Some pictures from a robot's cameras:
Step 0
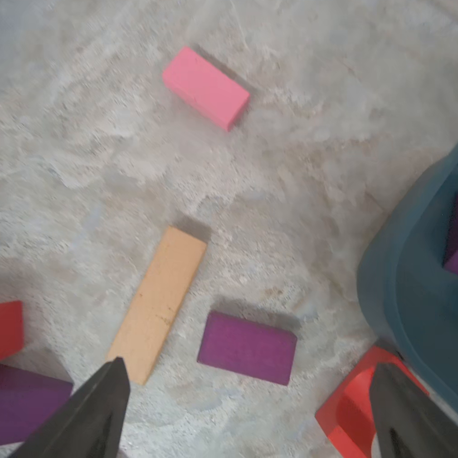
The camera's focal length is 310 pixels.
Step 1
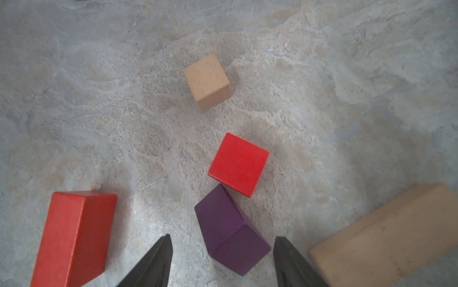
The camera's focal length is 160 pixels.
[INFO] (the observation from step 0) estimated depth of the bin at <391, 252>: 0.158 m
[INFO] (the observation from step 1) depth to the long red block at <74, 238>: 0.109 m
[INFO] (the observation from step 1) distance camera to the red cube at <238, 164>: 0.103 m
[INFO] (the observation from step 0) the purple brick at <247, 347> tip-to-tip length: 0.059 m
